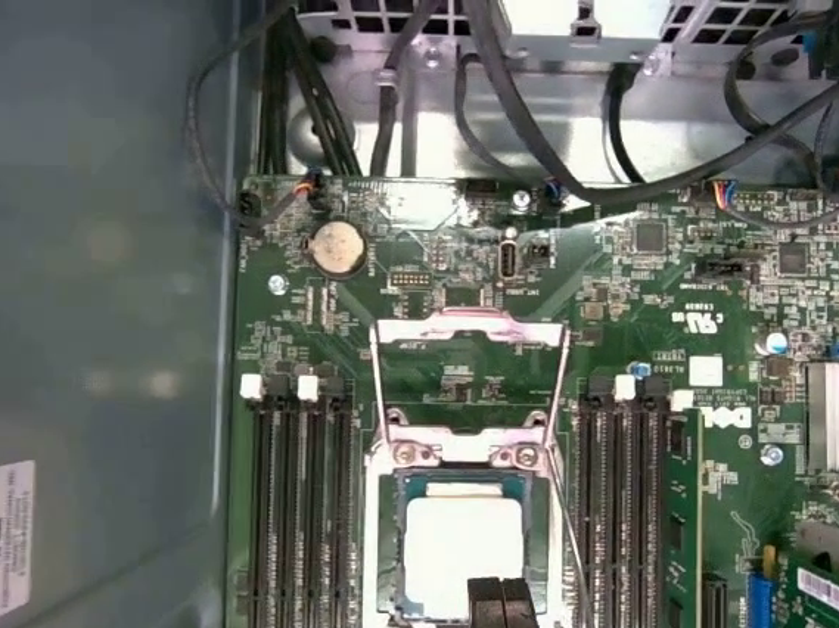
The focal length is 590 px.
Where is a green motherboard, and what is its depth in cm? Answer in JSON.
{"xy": [693, 316], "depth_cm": 23.1}
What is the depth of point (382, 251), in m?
0.230
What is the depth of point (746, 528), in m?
0.227
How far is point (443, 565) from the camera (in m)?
0.215
